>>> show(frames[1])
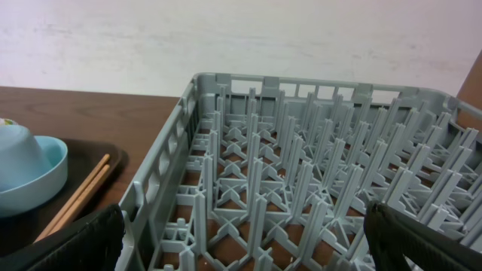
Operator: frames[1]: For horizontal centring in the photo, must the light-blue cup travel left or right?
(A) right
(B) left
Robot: A
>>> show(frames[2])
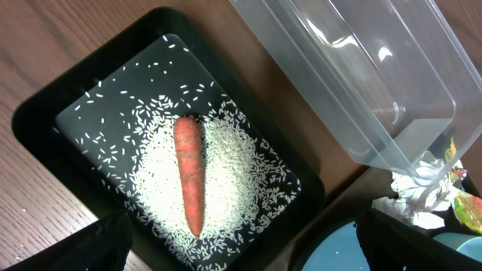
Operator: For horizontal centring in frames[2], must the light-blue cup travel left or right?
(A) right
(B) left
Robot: B
